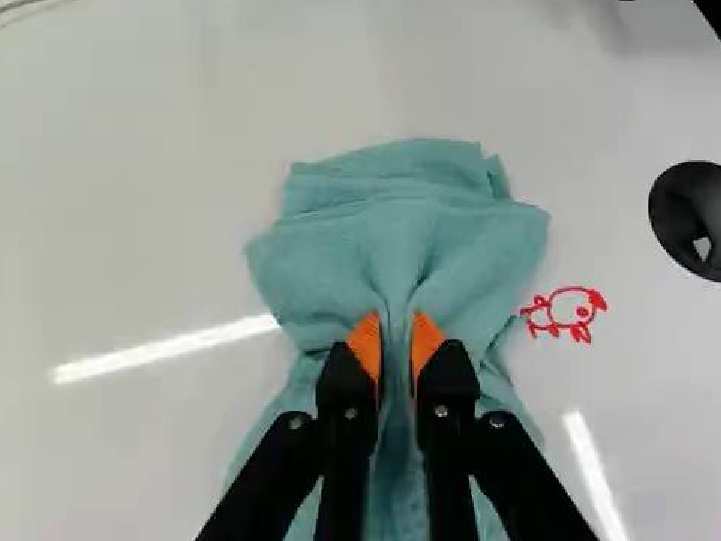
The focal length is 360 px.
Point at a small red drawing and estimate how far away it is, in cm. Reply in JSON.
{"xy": [562, 312], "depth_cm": 22.2}
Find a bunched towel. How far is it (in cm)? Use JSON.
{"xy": [408, 218], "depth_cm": 20.5}
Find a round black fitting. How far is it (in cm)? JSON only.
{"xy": [714, 221], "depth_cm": 24.1}
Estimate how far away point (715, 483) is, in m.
0.196
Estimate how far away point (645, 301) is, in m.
0.225
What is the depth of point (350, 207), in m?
0.217
